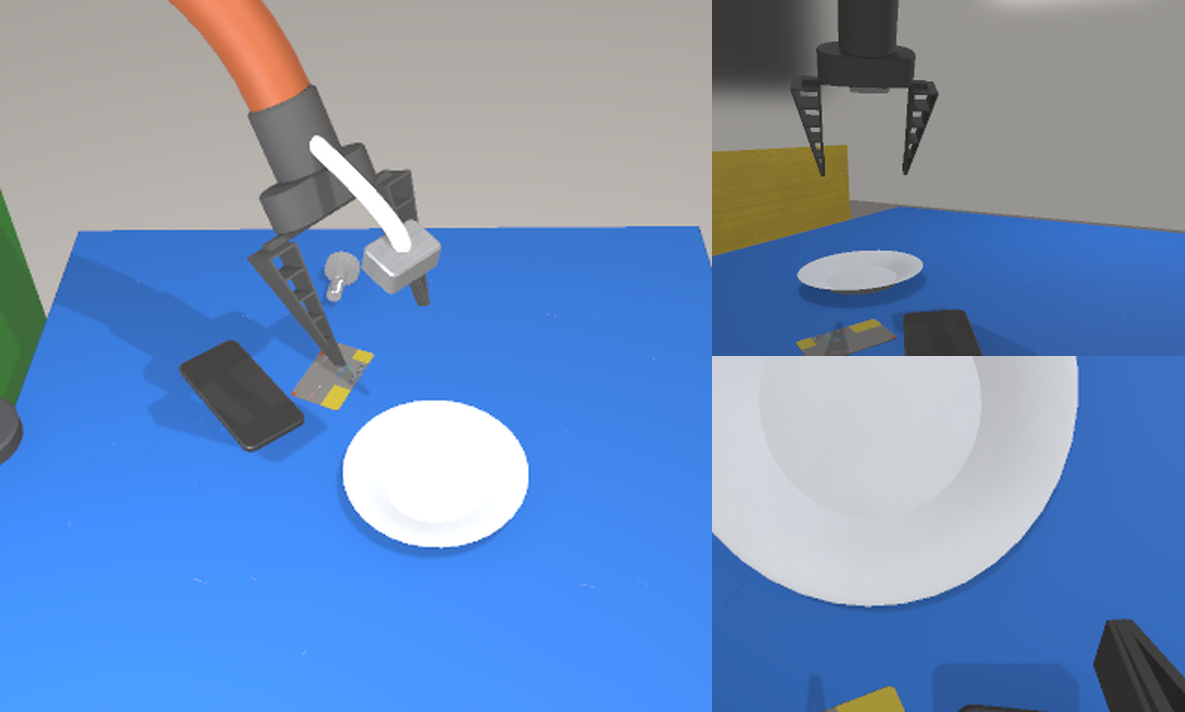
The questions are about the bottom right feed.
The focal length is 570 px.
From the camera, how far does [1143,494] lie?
26.5 cm

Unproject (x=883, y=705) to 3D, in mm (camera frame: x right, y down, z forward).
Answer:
(-32, 84, 269)

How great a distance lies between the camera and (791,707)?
26.7cm

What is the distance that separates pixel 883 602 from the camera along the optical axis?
244 millimetres

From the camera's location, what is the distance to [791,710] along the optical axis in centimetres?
26.7

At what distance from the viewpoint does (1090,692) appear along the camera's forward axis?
0.902 feet

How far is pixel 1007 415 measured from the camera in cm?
24.8

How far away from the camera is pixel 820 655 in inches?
10.41

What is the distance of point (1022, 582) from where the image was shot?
26.6 cm

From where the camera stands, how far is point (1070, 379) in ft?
0.779
